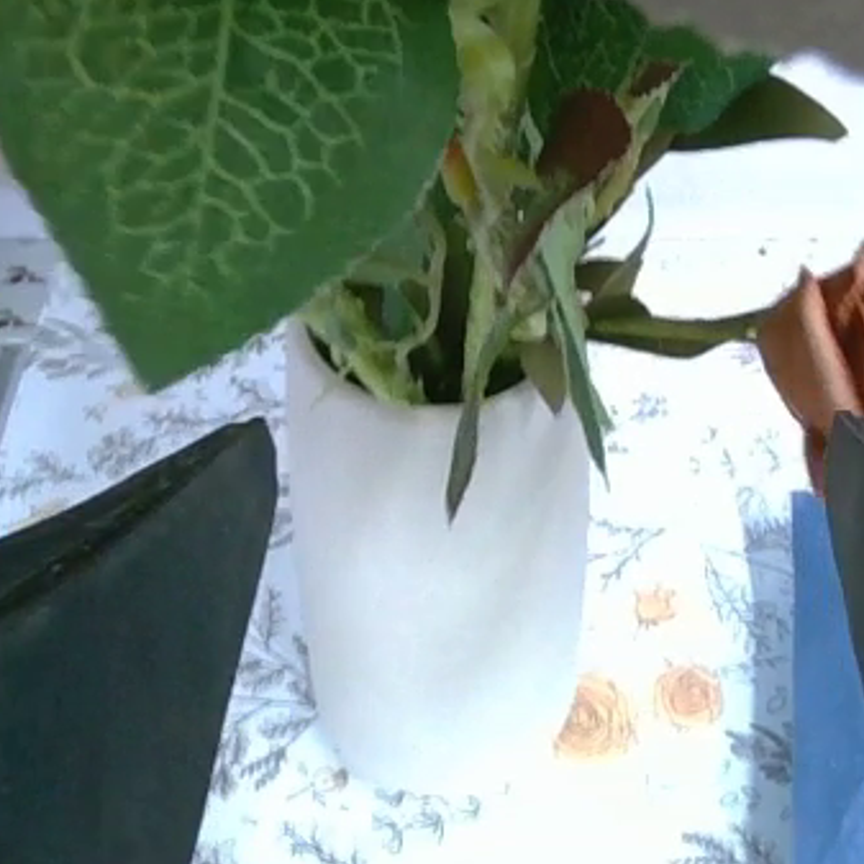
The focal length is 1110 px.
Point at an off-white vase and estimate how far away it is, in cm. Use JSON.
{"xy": [439, 601], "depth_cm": 28.9}
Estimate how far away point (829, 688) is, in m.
0.394
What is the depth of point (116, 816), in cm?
9.7
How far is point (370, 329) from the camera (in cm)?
21.8
